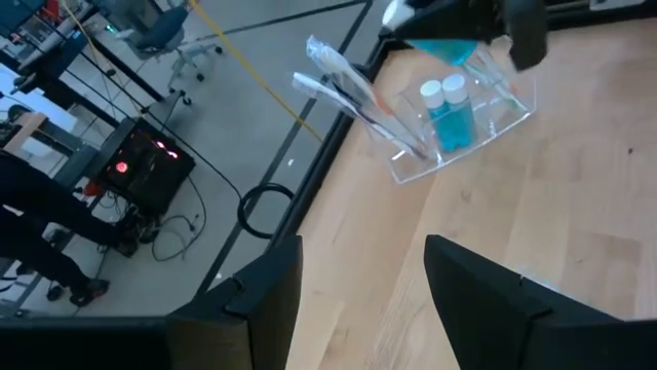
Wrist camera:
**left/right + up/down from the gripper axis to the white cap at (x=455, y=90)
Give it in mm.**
Right: 116 mm / up: 33 mm

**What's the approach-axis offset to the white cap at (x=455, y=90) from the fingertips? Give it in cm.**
Roughly 26 cm

